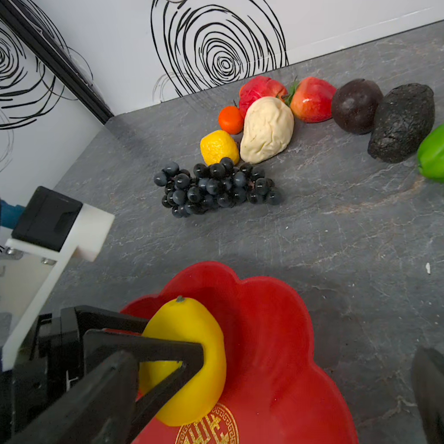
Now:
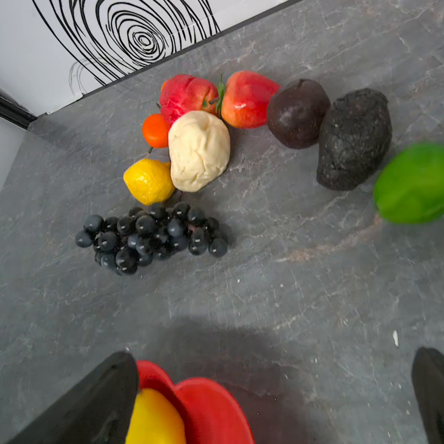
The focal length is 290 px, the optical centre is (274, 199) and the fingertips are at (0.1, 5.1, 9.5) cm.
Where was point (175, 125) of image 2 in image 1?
[254, 104]
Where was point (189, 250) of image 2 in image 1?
[248, 200]
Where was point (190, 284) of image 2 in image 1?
[241, 230]
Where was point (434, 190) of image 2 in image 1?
out of view
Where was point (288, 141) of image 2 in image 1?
[346, 124]
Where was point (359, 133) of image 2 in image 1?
[410, 109]
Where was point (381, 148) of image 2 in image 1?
[426, 124]
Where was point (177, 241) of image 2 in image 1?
[238, 192]
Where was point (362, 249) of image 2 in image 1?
[401, 205]
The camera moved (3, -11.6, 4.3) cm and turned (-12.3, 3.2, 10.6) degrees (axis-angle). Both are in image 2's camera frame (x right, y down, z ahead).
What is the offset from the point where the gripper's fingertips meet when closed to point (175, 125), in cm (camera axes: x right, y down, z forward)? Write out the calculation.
Match in image 1: (254, 104)
Lens distortion: small
Corrected for the turn = (254, 104) rotated by (12.3, -3.2, -10.6) degrees = (210, 36)
Parallax in y = 36 - 125 = -89 px
Pixels from centre = 36 - 199 = -163 px
Depth = (focal length · move down - pixels from centre · move ahead) / parallax = (290 · (-11.6) - (-163) · 4.3) / (-89) = (-3364 - (-700.9)) / (-89) = -2663.1 / (-89) = 29.9 cm
Right of the camera ≈ -10.2 cm
Down from the camera ≈ -7.1 cm
Offset = (right, down, depth) - fingertips = (-10.2, -7.1, 29.9) - (0.1, 5.1, 9.5) = (-10.3, -12.2, 20.4) cm
If I closed now, would that point be between the fingertips? no
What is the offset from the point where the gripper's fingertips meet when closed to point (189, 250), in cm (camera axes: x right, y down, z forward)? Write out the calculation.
Match in image 1: (248, 200)
Lens distortion: small
Corrected for the turn = (248, 200) rotated by (12.3, -3.2, -10.6) degrees = (226, 143)
Parallax in y = 143 - 250 = -107 px
Pixels from centre = 143 - 199 = -56 px
Depth = (focal length · move down - pixels from centre · move ahead) / parallax = (290 · (-11.6) - (-56) · 4.3) / (-107) = (-3364 - (-240.8)) / (-107) = -3123.2 / (-107) = 29.2 cm
Right of the camera ≈ -8.5 cm
Down from the camera ≈ 4.8 cm
Offset = (right, down, depth) - fingertips = (-8.5, 4.8, 29.2) - (0.1, 5.1, 9.5) = (-8.6, -0.3, 19.7) cm
If I closed now, would that point be between the fingertips? no
